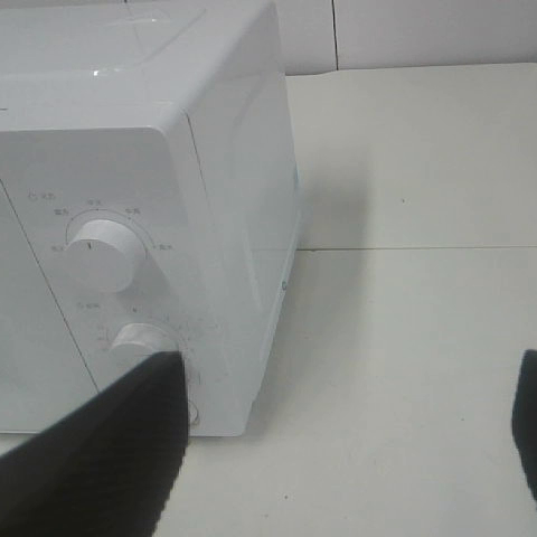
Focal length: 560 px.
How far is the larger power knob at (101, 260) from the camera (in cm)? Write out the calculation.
Physical size ≈ 3.9 cm
Endpoints: (85, 286), (124, 226)
Size in the image = √((124 - 85)² + (286 - 226)²) = 72 px
Depth = focal length × physical size / size in the image = 560 × 3.9 / 72 = 30.3 cm
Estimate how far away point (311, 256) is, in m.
0.602
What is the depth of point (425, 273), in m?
0.569
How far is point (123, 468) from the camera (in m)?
0.090
